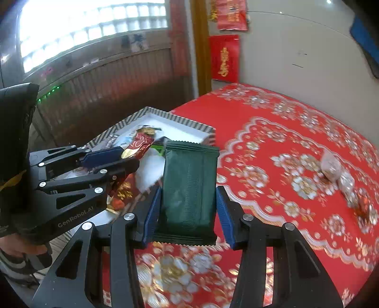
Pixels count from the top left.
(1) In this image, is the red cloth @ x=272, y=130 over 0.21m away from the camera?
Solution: Yes.
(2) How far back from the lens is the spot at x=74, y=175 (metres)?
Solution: 0.255m.
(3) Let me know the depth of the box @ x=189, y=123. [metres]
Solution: 0.311m.
